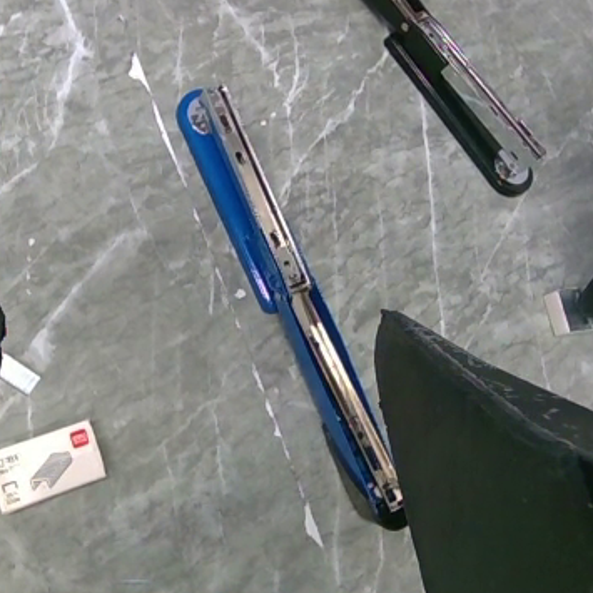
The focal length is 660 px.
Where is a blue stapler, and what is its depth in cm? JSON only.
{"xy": [273, 261], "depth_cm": 38.7}
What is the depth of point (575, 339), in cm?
45.6
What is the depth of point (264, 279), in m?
0.40
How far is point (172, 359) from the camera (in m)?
0.38
